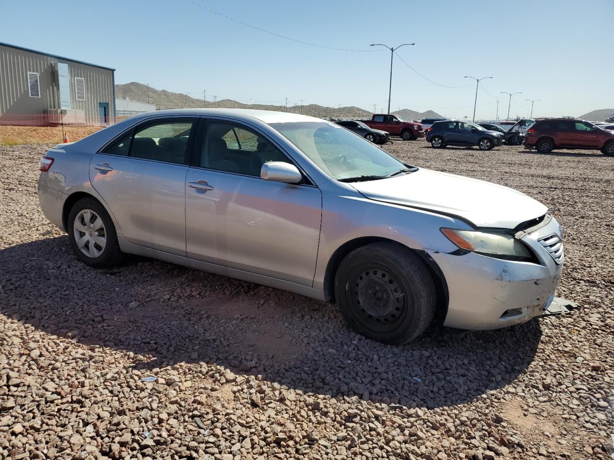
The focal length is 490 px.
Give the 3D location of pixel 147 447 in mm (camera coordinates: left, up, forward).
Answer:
(819, -1117, 2525)

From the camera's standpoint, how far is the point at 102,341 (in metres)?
3.62

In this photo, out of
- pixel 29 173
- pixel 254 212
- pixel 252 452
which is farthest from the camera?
pixel 29 173

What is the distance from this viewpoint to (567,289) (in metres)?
4.98

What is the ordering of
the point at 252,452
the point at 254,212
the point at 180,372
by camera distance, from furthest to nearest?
the point at 254,212
the point at 180,372
the point at 252,452

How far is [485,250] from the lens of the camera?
3.30 m

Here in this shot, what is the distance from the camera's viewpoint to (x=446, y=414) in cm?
291

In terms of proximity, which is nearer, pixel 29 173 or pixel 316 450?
pixel 316 450

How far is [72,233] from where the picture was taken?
5.16 m

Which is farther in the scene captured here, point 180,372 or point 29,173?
point 29,173

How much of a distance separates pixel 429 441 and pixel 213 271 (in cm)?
238

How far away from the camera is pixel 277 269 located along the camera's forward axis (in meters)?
3.94

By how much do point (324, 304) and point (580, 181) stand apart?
12.3 m

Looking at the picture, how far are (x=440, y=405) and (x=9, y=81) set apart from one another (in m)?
32.8

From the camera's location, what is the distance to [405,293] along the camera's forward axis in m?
3.44

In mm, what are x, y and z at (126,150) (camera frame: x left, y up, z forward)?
(1770, 785, 4832)

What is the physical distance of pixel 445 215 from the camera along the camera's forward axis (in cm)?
342

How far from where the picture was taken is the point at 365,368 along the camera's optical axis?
11.0 ft

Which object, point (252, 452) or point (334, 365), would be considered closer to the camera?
point (252, 452)

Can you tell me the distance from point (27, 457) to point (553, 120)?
91.4 feet

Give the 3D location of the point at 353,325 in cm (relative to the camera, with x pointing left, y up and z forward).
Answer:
(-35, -73, 374)

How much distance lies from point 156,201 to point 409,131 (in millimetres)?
32090

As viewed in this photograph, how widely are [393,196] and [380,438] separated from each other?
1.72 metres
